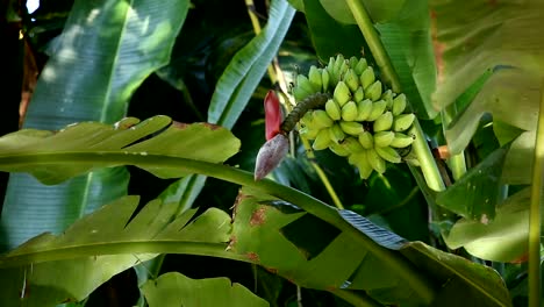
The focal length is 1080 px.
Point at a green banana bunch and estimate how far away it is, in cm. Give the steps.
Location: (353, 114)
Opposite edges: (299, 75), (402, 158)
Size in pixels = √((402 - 299)² + (158 - 75)²) = 132 px
Real size ≈ 32.0 cm
Distance from the camera = focal length × real size / size in pixels = 1080 × 32.0 / 132 = 261.8 cm
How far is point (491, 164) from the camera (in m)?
2.53
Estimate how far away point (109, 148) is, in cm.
270.4
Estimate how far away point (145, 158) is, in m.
2.69
